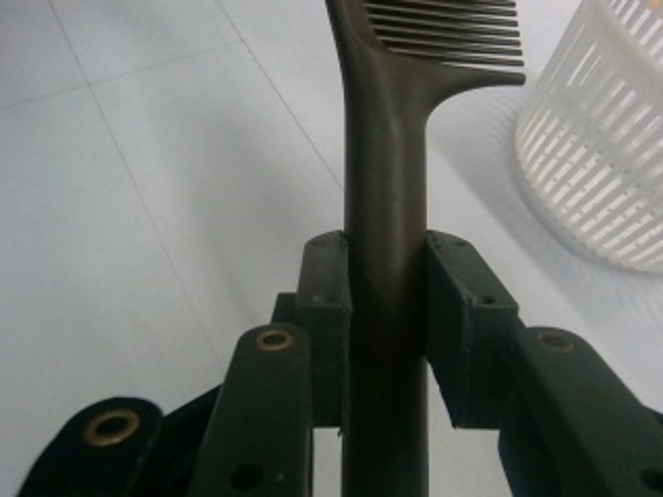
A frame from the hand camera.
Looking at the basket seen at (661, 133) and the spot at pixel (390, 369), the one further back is the basket seen at (661, 133).
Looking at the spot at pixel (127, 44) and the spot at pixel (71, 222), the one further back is the spot at pixel (127, 44).
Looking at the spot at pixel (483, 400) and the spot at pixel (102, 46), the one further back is the spot at pixel (102, 46).
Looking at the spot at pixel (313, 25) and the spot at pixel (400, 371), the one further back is the spot at pixel (313, 25).
